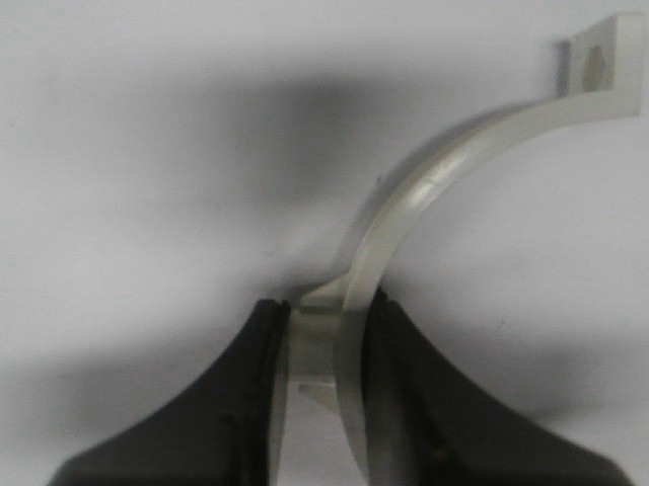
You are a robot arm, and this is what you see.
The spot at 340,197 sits 12.8 cm from the camera.
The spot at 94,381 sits 12.5 cm from the camera.
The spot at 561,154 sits 13.5 cm from the camera.
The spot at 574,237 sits 13.8 cm from the camera.
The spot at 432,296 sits 13.5 cm from the camera.
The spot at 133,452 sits 6.1 cm from the camera.
